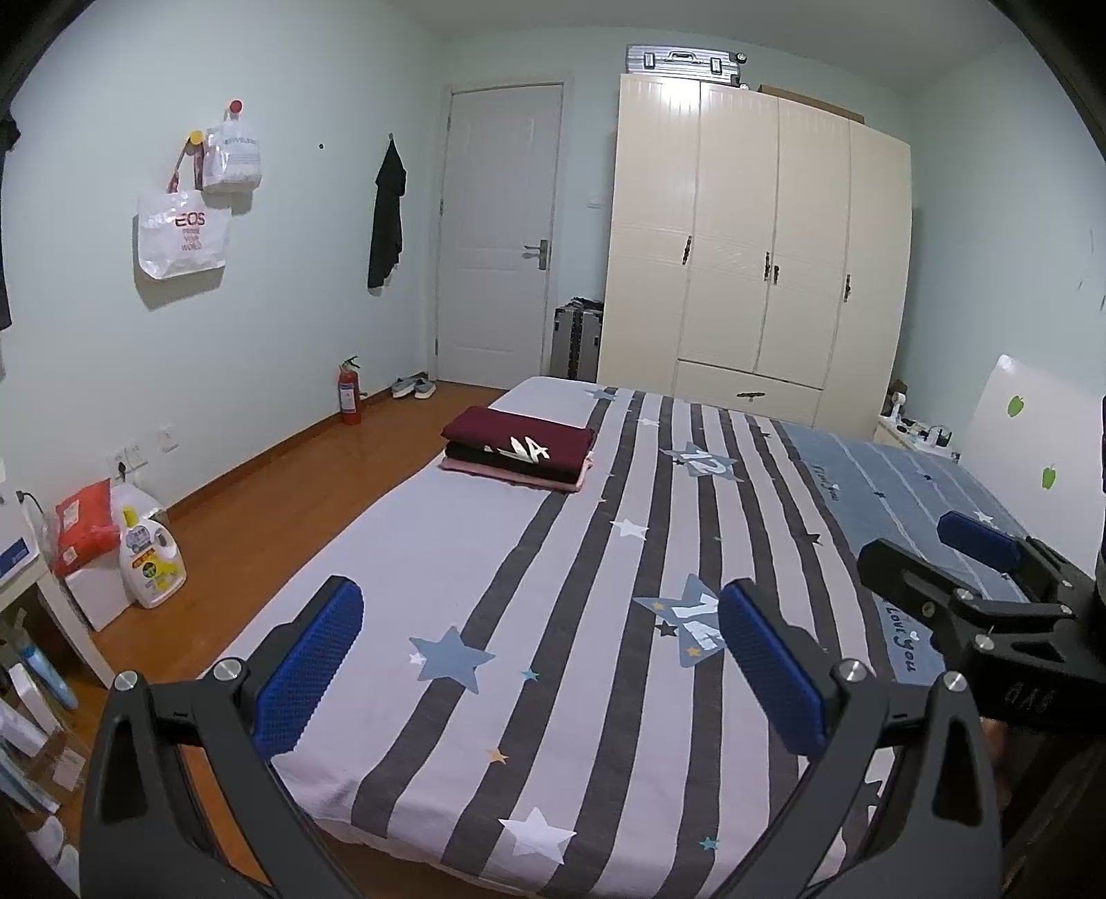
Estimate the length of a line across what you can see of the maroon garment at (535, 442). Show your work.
Physical size: about 29.4 cm
Endpoints: (447, 425), (587, 453)
Size in pixels = sqrt((587 - 447)^2 + (453 - 425)^2) = 143 px
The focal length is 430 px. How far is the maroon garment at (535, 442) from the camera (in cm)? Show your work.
Depth = focal length * physical size / size in pixels = 430 * 29.4 / 143 = 88.4 cm
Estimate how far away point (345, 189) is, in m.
1.740
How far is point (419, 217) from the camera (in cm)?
239.1
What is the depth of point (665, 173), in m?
1.612
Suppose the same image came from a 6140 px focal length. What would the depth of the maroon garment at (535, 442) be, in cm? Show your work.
Depth = focal length * physical size / size in pixels = 6140 * 29.4 / 143 = 1262.3 cm
